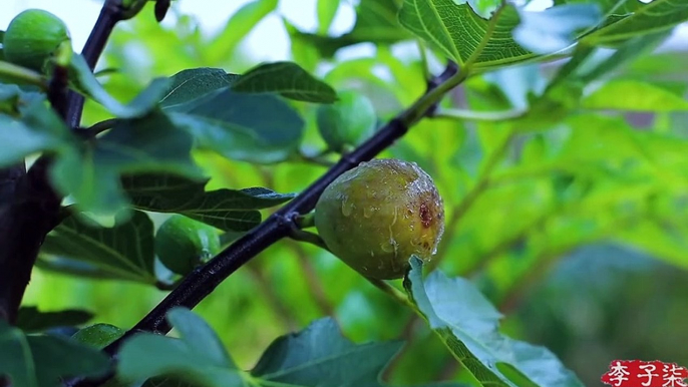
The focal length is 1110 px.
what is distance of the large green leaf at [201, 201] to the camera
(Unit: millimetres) The distance between the lens and the large green leaf at [201, 201] is 408 millimetres.
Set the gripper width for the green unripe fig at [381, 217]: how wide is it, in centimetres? To grasp the green unripe fig at [381, 217], the gripper must open about 4.8 centimetres.
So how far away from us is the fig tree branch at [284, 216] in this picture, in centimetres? In camera coordinates, the fig tree branch at [284, 216] has a depth of 44.6 centimetres.
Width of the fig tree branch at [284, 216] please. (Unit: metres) The estimated width of the fig tree branch at [284, 216] is 0.009 metres.
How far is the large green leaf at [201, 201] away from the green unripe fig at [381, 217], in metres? Going straight from the large green leaf at [201, 201] to the green unripe fig at [381, 217] covers 0.067 metres.
